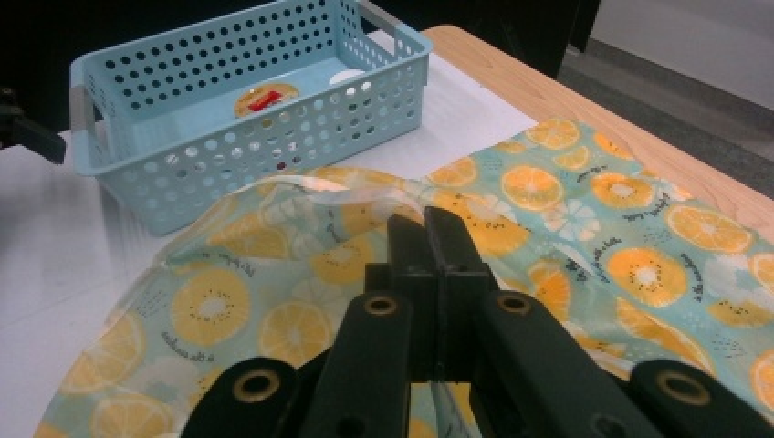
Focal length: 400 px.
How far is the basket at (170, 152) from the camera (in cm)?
30.8
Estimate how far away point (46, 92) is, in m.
0.65
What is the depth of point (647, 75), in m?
1.52
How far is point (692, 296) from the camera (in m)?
0.26
